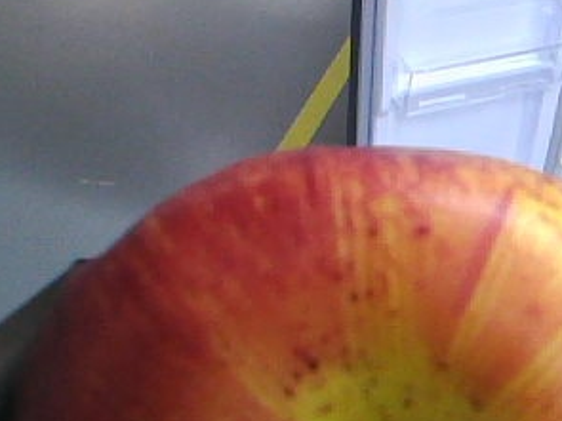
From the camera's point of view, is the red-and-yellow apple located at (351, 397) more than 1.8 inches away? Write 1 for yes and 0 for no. 1
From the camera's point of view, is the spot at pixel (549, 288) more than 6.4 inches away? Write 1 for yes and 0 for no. 0
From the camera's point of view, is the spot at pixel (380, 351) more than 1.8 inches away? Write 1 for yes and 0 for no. 1
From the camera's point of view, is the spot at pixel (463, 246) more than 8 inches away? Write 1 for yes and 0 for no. 0
